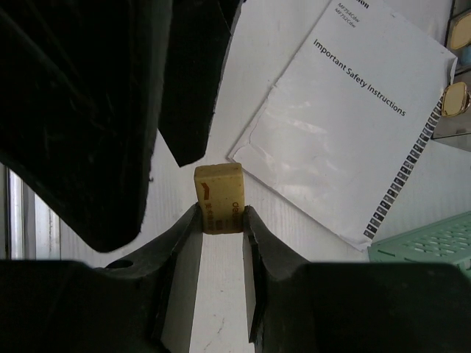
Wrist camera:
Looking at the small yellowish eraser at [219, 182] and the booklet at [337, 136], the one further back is the booklet.
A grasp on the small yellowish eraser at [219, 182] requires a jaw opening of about 2.1 centimeters.
